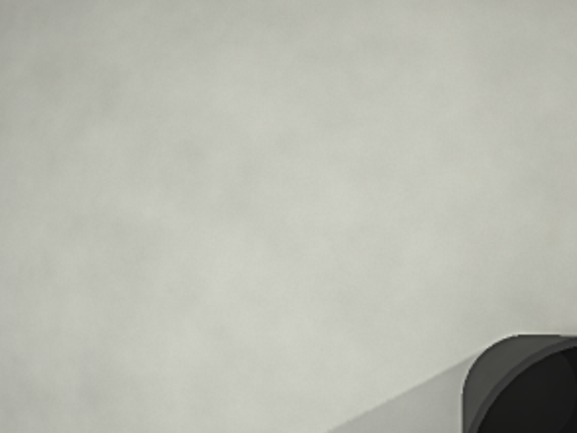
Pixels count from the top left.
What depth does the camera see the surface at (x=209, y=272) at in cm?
around 24.9 cm
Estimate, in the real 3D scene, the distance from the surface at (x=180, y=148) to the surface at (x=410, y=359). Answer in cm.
around 15.5 cm
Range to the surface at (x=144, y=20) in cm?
around 26.4 cm
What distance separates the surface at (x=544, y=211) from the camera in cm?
around 22.3 cm
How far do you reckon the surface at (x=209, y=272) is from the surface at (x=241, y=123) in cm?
around 7.5 cm
